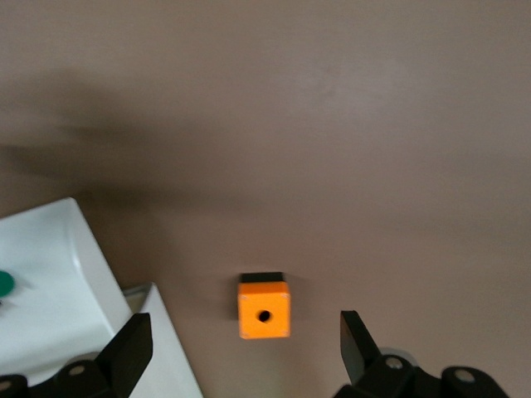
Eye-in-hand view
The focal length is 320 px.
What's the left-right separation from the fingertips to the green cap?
I'd say 32.2 centimeters left.
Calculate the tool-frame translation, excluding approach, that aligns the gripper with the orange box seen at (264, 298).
Shift 0.9 centimeters right and 11.9 centimeters down.
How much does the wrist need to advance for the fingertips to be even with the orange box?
About 29.3 centimeters, forward only.
